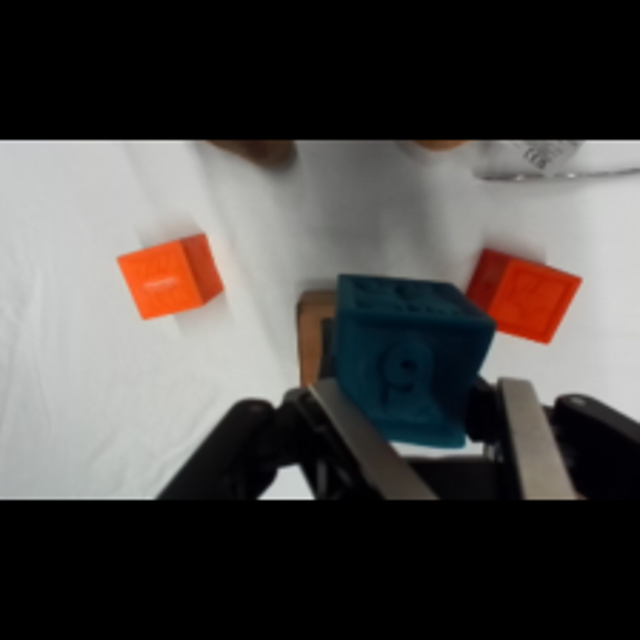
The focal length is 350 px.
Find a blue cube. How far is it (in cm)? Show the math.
Position in the image: (410, 355)
Edge pixels: (335, 355), (477, 369)
Apparent size = sqrt((477 - 335)^2 + (369 - 355)^2) = 143 px
True size: about 5.1 cm
Distance from the camera = focal length * true size / apparent size = 350 * 5.1 / 143 = 12.5 cm
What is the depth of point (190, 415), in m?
0.369
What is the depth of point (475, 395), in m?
0.127
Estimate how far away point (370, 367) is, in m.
0.127
